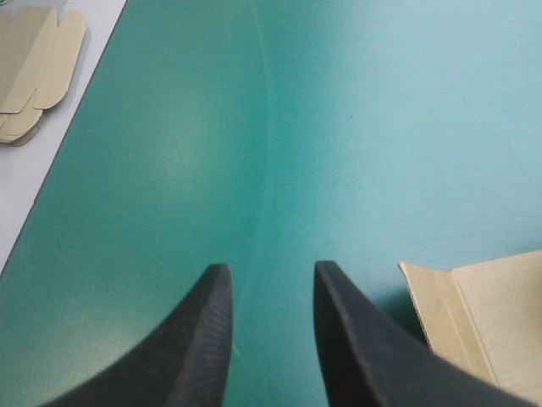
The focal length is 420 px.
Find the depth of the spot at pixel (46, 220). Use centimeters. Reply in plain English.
The depth at the spot at pixel (46, 220) is 36.0 cm.

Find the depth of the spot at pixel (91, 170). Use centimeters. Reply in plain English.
The depth at the spot at pixel (91, 170) is 37.8 cm.

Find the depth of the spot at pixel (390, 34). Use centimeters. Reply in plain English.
The depth at the spot at pixel (390, 34) is 43.2 cm.

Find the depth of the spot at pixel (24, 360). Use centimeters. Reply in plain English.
The depth at the spot at pixel (24, 360) is 31.2 cm.

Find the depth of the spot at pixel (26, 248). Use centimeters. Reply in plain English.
The depth at the spot at pixel (26, 248) is 35.1 cm.

